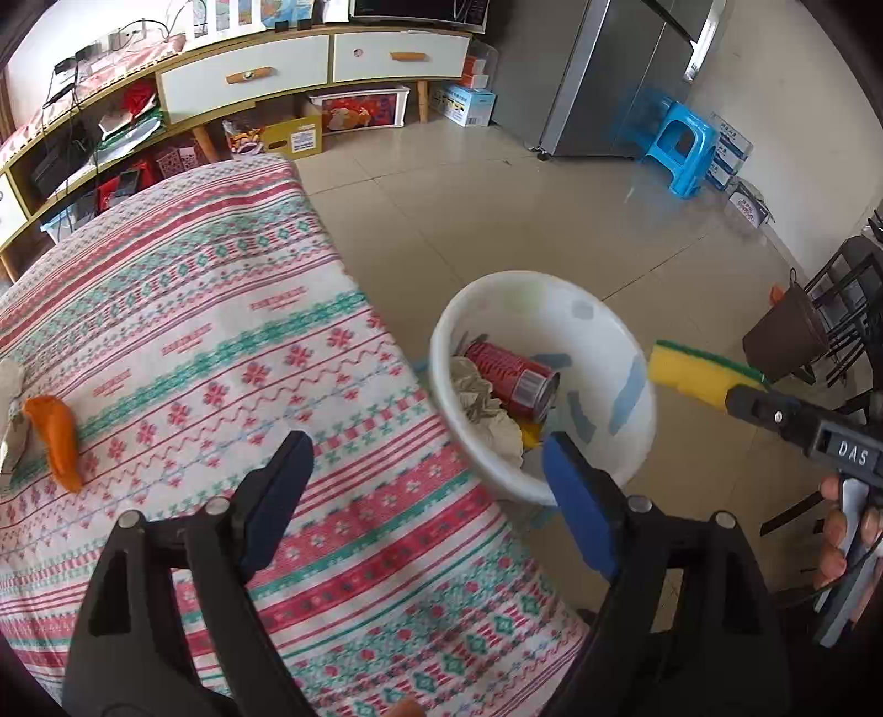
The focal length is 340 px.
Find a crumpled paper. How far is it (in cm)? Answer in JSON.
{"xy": [486, 411], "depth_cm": 26.9}
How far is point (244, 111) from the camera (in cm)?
72.7
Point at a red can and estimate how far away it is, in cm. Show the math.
Position in the image: (510, 375)
Opposite edges: (497, 398), (518, 354)
Size in pixels = sqrt((518 - 497)**2 + (398 - 354)**2) = 49 px
Physical size ~ 4.3 cm
Depth = focal length * physical size / size in pixels = 340 * 4.3 / 49 = 29.8 cm
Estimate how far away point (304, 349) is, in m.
0.198
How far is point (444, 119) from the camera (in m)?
1.131
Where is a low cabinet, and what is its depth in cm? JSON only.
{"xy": [287, 72], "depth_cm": 64.8}
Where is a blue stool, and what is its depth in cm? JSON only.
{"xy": [685, 144], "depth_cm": 128.8}
